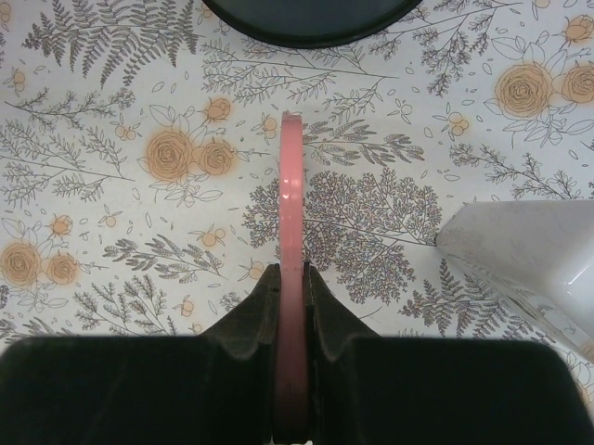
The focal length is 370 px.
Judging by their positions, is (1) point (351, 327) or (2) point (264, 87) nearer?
(1) point (351, 327)

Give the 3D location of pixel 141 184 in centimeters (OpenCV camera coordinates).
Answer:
(-13.1, -3.5, 30.6)

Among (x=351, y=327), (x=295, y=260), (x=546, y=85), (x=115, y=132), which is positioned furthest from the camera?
(x=115, y=132)

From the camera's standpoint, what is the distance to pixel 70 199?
1.034 ft

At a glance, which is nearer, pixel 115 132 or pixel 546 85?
pixel 546 85

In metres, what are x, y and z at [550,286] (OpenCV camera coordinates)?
(0.088, 0.021, 0.126)

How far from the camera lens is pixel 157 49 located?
29.8 centimetres

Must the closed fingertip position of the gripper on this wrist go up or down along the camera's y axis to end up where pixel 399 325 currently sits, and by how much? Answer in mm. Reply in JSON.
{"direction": "down", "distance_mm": 60}

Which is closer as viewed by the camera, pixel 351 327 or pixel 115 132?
pixel 351 327

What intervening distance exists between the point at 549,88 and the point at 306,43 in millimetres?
183

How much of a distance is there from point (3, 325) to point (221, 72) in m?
0.302

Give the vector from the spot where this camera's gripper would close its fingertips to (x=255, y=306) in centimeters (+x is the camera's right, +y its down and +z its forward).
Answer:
(-1.0, 0.2, -5.2)

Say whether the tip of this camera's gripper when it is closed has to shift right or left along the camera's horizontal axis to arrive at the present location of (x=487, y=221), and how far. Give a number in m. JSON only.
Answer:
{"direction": "right", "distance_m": 0.111}

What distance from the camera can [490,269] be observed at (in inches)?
7.07

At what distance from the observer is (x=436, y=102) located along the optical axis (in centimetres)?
27.5

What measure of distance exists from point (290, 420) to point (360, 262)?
198 mm

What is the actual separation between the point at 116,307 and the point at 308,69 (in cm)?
25.7

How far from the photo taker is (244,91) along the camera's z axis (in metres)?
0.292

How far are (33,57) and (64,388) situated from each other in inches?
15.09

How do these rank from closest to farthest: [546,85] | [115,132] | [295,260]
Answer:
[295,260] < [546,85] < [115,132]

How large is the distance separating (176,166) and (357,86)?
0.159 m

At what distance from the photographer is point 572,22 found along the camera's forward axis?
26.0cm

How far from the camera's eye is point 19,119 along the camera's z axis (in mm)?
316

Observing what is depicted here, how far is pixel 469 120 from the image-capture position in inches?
10.73

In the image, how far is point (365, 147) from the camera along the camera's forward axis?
0.929 feet

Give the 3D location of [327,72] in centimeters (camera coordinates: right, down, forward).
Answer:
(2.3, -12.0, 28.3)

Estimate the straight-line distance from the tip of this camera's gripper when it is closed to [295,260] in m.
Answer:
0.014
